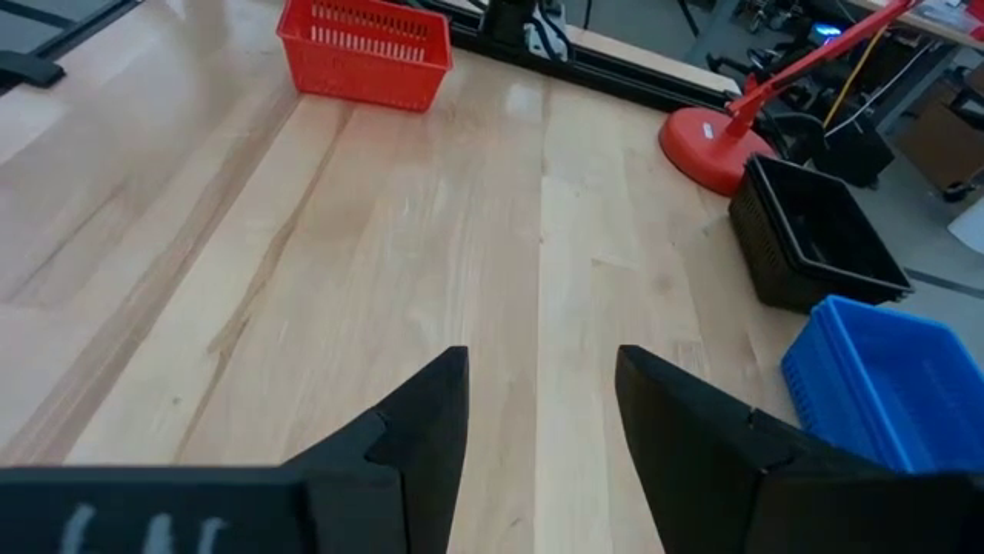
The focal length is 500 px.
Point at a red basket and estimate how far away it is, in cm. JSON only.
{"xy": [357, 30], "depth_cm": 51.0}
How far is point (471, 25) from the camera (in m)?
0.616
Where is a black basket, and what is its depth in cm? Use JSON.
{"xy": [780, 225], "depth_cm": 42.6}
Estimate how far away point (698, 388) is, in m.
0.082
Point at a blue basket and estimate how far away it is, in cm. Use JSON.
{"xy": [917, 430], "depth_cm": 37.6}
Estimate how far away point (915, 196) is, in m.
2.782
